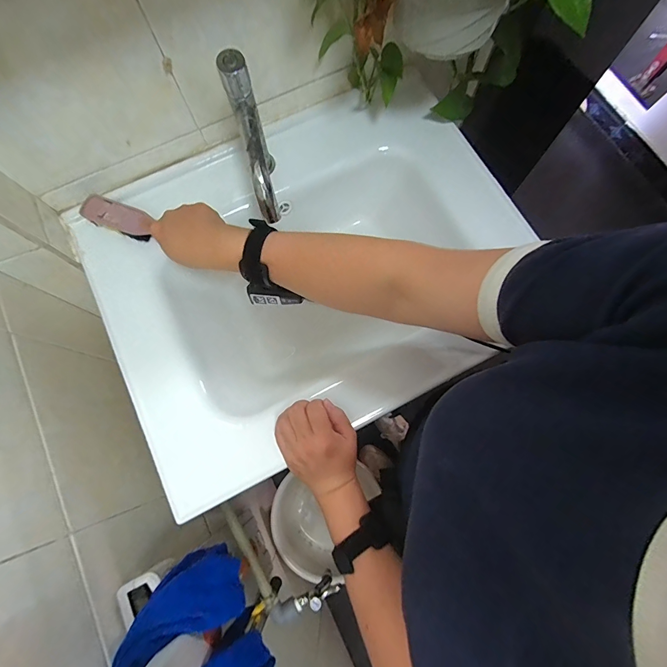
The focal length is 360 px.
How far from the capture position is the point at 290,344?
2.004 feet

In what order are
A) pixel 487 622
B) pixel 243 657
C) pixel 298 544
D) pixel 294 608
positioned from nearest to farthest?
1. pixel 487 622
2. pixel 243 657
3. pixel 294 608
4. pixel 298 544

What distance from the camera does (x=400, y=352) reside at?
493 mm

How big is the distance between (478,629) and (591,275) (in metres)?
0.21

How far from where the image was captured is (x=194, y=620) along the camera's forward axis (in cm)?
36.5

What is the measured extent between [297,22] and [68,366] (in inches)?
22.07

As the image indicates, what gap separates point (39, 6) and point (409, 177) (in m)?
0.46

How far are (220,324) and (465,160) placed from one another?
1.511 feet

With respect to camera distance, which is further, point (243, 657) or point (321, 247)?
point (243, 657)

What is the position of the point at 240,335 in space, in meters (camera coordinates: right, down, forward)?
(-0.149, 0.003, 0.576)

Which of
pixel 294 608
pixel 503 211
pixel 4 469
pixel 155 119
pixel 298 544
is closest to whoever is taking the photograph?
pixel 4 469

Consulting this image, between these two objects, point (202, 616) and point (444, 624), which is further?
point (202, 616)

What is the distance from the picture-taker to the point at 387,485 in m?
0.48

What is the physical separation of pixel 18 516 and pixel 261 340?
350 millimetres

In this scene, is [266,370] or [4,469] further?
[266,370]

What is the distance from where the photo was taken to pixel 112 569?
16.15 inches

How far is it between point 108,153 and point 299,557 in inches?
41.74

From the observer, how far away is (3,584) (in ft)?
0.96

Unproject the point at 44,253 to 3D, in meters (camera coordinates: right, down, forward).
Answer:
(-0.389, -0.107, 0.482)

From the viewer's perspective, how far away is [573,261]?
0.23 metres

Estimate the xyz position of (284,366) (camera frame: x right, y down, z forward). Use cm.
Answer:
(-7.9, 5.5, 58.4)

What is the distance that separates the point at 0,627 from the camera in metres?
0.28

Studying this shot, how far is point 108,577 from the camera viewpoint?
1.311 ft
